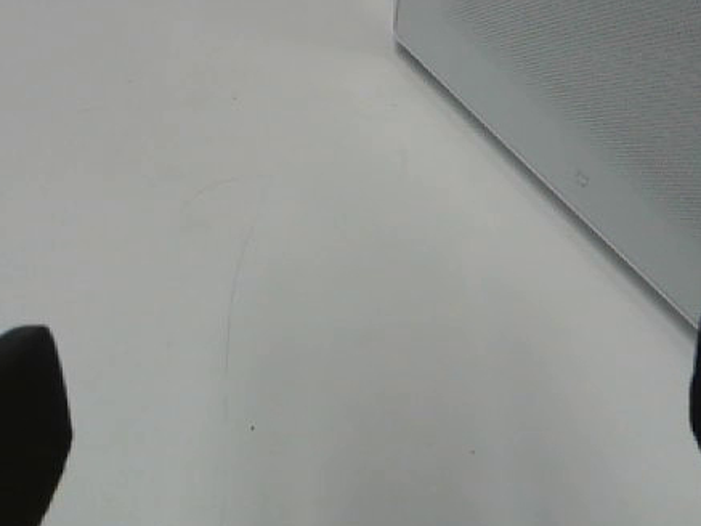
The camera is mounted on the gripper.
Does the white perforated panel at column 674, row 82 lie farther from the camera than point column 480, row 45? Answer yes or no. no
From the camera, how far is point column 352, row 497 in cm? The depth is 36.0cm.
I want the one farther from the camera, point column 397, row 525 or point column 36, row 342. My answer is point column 397, row 525.
